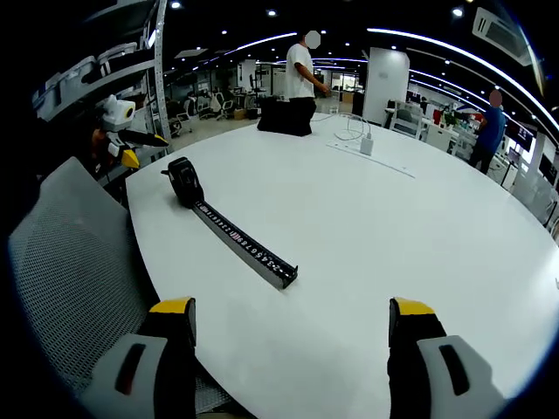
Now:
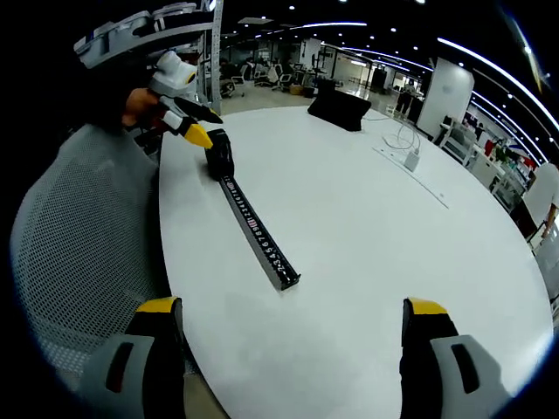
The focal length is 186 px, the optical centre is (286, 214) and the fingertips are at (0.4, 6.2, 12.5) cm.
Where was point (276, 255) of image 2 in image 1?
[268, 257]
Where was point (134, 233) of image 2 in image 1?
[121, 277]
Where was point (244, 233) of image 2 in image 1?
[229, 247]
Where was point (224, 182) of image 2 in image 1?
[197, 208]
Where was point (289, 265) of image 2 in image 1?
[284, 262]
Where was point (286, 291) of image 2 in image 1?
[288, 288]
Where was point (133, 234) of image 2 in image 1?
[120, 278]
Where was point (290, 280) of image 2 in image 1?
[289, 276]
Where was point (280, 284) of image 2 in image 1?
[281, 282]
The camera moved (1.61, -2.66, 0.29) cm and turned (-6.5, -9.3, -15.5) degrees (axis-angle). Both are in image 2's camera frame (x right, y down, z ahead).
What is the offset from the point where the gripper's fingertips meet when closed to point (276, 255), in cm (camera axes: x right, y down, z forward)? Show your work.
Match in image 1: (268, 257)
Lens distortion: small
With the camera's turn undone = (268, 257) rotated by (6.5, 9.3, 15.5) degrees = (290, 233)
Disparity in y = 233 - 255 = -22 px
Pixels from centre = 233 - 214 = 19 px
Depth = (focal length · move down - pixels from centre · move ahead) / disparity = (186 · (-2.66) - 19 · 0.29) / (-22) = (-494.76 - 5.51) / (-22) = -500.27 / (-22) = 22.7 cm
Right of the camera = (x - centre x) · depth / focal length = (276 - 286) · 22.7 / 186 = -1.2 cm
Down from the camera = (y - centre y) · depth / focal length = (255 - 214) · 22.7 / 186 = 5.0 cm
From the fingertips = (right, down, depth) - fingertips = (-1.2, 5.0, 22.7) - (0.4, 6.2, 12.5) = (-1.6, -1.2, 10.2) cm
Is that point where the fingertips would close? no
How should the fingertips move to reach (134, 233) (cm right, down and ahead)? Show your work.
Match in image 1: (121, 277)
Lens distortion: too large to triangulate
Estimated depth ≈ 21.4 cm
Right of the camera ≈ -23.6 cm
Down from the camera ≈ 3.0 cm
From the fingertips = (right, down, depth) - fingertips = (-23.6, 3.0, 21.4) - (0.4, 6.2, 12.5) = (-24.0, -3.2, 8.9) cm
Is that point where the fingertips would close? no
